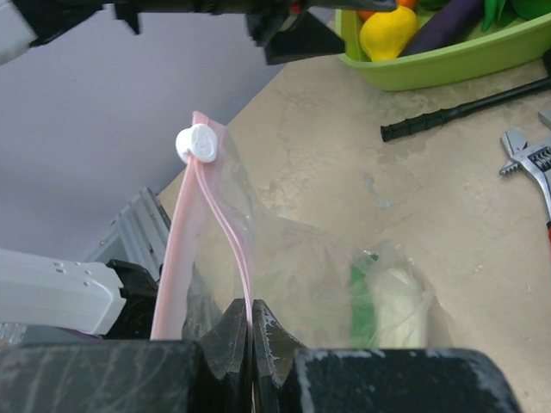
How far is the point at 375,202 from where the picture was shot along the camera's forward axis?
0.463 m

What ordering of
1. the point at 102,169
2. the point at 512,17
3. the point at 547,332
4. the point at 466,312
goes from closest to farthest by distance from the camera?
the point at 547,332
the point at 466,312
the point at 512,17
the point at 102,169

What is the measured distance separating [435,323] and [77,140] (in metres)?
0.559

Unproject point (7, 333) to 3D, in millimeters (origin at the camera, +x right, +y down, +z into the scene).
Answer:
(-500, 237, 660)

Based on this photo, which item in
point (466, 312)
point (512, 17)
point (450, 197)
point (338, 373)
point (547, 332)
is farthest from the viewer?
point (512, 17)

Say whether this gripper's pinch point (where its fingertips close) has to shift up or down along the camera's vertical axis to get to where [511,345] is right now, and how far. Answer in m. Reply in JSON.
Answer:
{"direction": "down", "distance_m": 0.086}

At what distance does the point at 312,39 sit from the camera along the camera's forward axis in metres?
0.369

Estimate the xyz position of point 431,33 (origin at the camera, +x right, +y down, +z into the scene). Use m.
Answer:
(0.193, -0.214, 0.473)

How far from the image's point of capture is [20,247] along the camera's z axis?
2.065 feet

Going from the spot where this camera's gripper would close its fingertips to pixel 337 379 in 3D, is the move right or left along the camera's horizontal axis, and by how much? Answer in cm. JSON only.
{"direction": "right", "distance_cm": 1.6}

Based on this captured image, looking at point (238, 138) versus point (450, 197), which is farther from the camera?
point (238, 138)

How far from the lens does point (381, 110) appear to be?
0.516m

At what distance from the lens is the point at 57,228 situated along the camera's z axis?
645mm

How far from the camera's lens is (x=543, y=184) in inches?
14.68

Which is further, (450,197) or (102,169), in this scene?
(102,169)

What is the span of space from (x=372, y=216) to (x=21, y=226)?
1.868ft

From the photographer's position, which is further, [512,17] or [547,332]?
[512,17]

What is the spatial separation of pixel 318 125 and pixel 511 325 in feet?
1.144

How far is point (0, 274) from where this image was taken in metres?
0.297

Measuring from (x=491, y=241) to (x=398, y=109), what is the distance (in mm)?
209

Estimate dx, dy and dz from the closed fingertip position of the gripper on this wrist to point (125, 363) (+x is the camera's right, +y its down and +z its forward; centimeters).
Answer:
(-0.3, -2.4, -11.4)

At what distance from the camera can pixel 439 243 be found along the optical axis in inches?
15.99

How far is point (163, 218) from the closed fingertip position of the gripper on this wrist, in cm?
52.9

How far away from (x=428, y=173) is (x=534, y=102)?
0.130 metres

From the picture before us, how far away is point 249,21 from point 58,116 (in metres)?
0.368

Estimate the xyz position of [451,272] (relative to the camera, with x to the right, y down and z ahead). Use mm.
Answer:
(179, 67, 388)

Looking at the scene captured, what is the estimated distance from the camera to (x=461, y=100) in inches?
18.28
